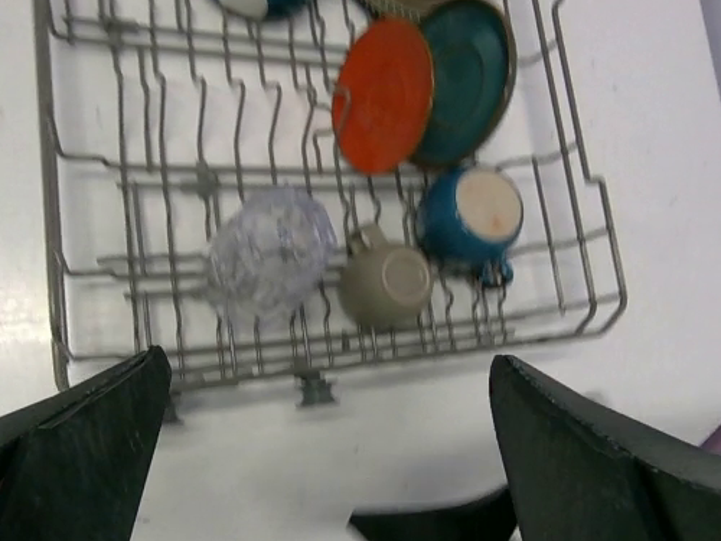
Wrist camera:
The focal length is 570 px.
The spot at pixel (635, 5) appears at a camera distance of 70.7 centimeters.
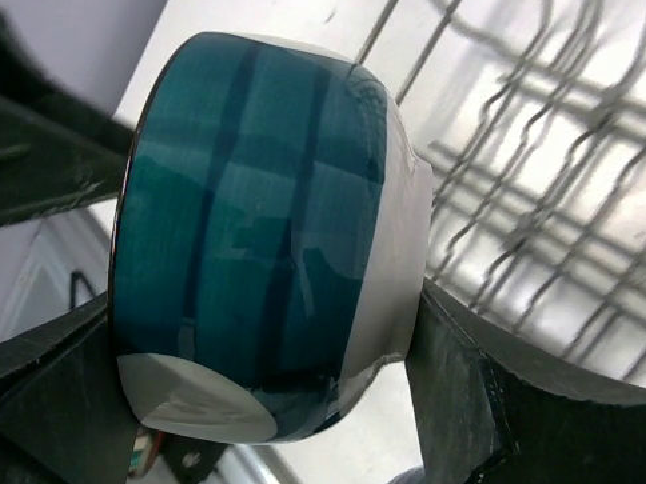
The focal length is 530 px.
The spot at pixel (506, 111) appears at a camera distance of 33.6 centimeters.
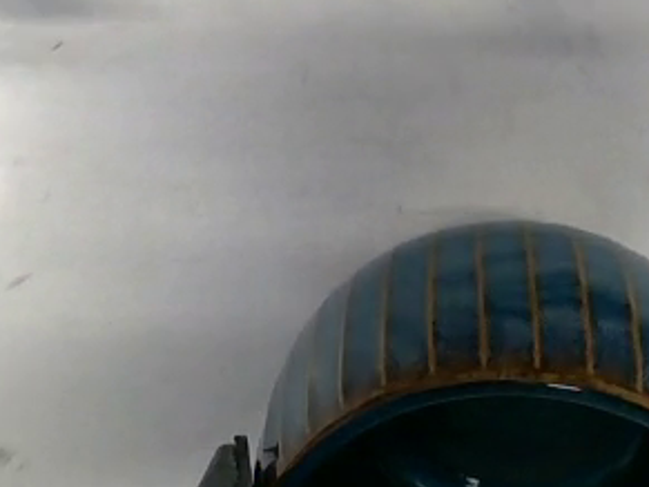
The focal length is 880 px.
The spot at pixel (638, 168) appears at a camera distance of 20.5 centimeters.
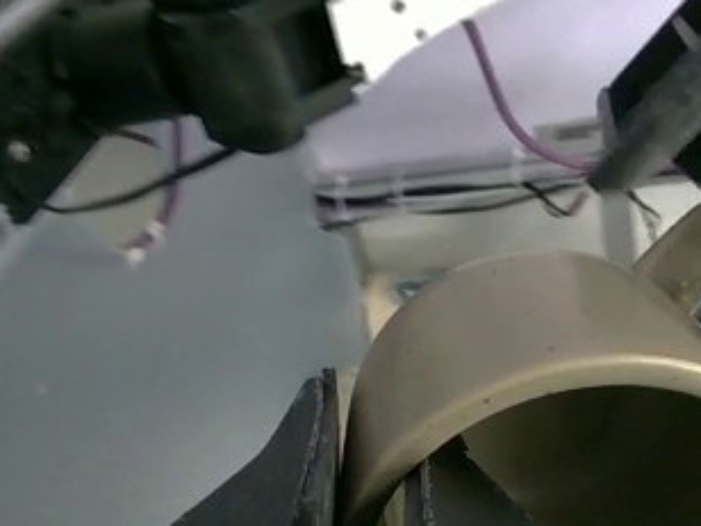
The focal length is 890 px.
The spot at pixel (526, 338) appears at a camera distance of 11.1 centimeters.
